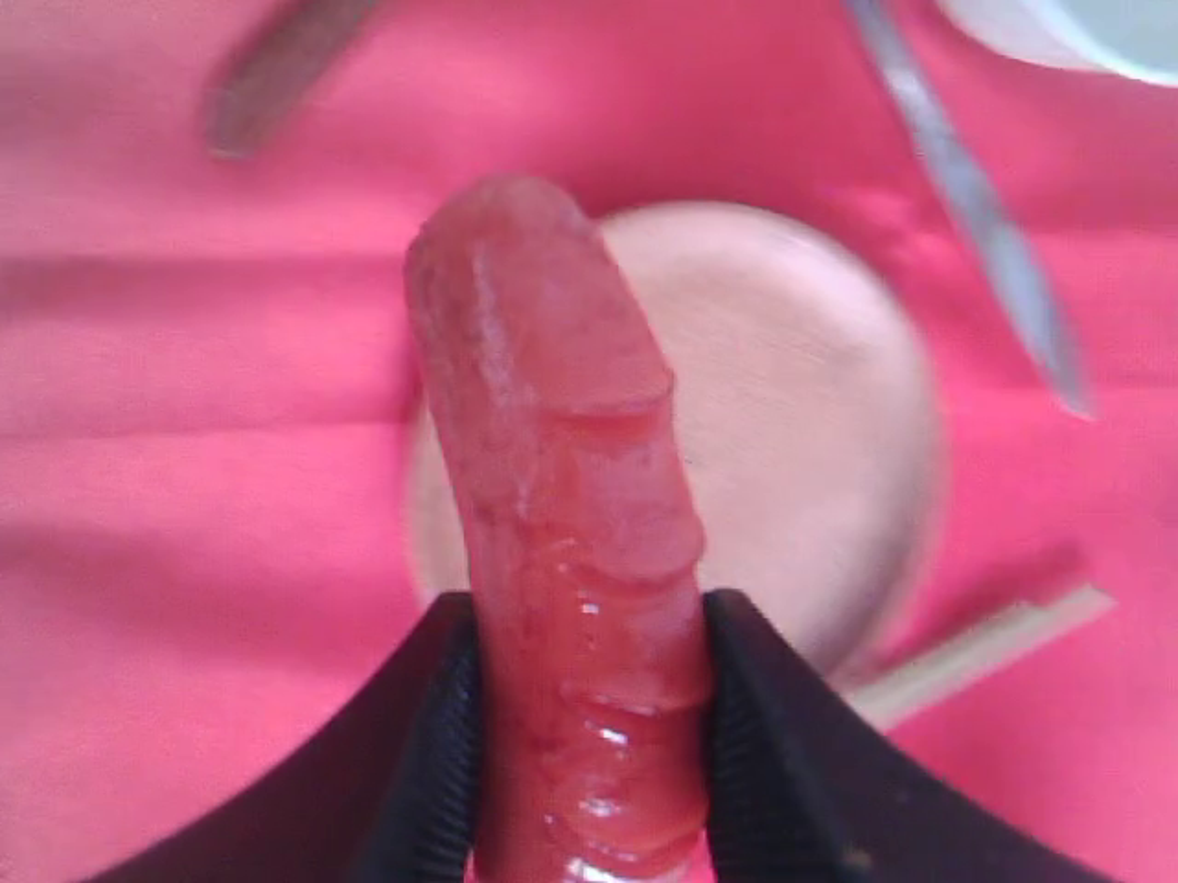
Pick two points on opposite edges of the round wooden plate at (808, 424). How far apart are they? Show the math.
True size ≈ 12.7 cm
Opposite edges: (740, 206), (860, 644)
Size in the image = √((860 - 740)² + (644 - 206)²) = 454 px
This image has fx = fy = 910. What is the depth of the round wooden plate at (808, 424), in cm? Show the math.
Distance = focal length · true size / size in the image = 910 · 12.7 / 454 = 25.5 cm
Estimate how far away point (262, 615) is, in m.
0.22
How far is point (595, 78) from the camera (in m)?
0.24
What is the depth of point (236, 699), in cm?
21.5
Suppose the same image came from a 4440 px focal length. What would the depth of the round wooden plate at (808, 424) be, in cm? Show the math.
Distance = focal length · true size / size in the image = 4440 · 12.7 / 454 = 124.2 cm
